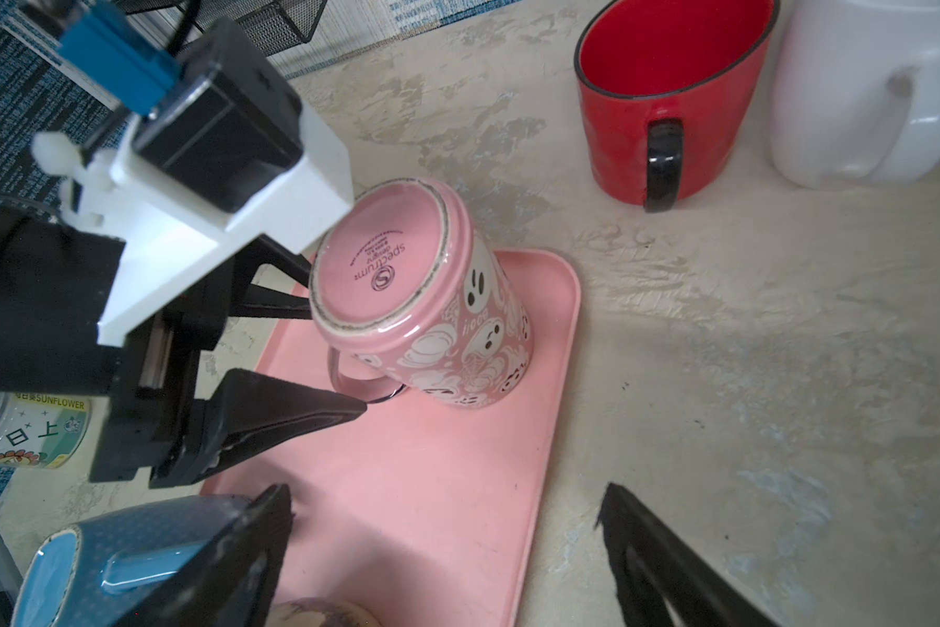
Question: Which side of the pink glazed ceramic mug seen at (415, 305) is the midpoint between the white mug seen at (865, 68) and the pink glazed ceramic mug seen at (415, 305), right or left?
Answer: right

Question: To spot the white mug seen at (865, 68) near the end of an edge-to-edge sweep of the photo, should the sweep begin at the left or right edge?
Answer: left

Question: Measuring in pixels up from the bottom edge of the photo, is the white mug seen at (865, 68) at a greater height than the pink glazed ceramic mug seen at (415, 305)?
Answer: yes

